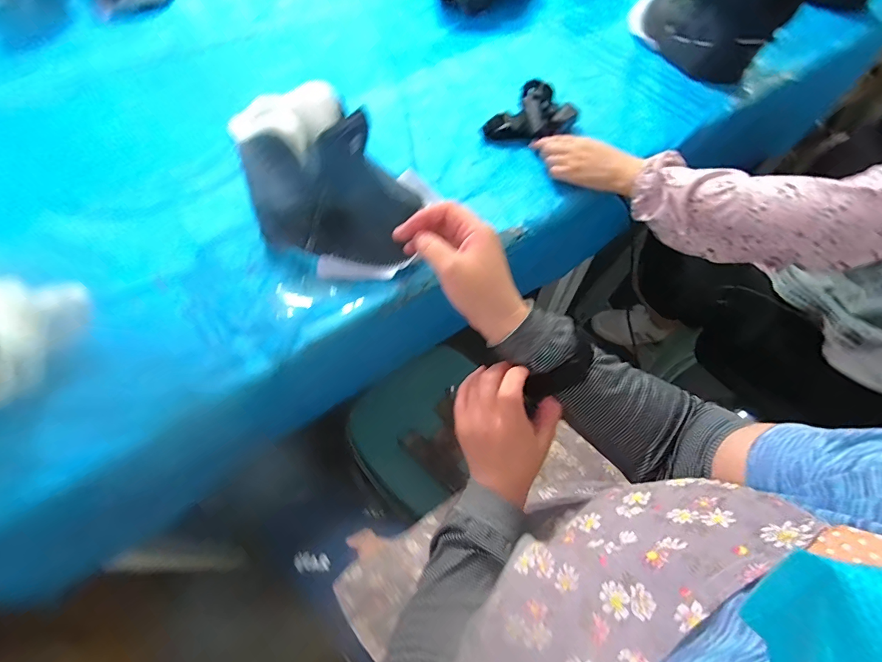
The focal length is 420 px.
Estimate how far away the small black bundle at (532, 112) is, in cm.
69.4
